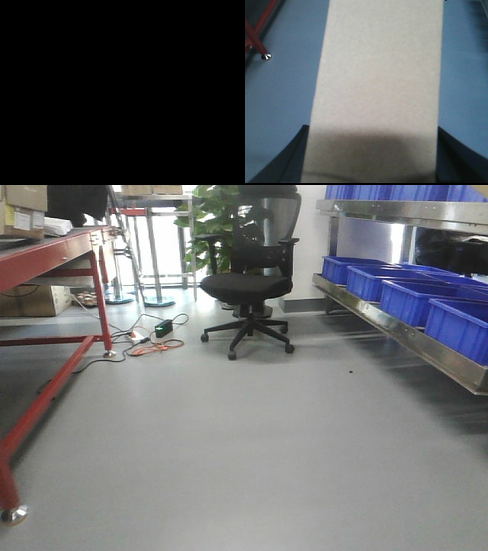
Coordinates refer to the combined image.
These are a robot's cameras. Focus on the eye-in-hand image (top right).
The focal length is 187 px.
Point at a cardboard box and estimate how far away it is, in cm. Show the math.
Position in the image: (378, 76)
Edge pixels: (316, 88), (438, 94)
Apparent span = √((438 − 316)² + (94 − 88)²) = 122 px
Real span ≈ 5.5 cm
Depth = focal length × real span / apparent span = 187 × 5.5 / 122 = 8.4 cm
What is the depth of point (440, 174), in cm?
8.0
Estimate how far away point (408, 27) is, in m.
0.089
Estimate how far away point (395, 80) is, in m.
0.084
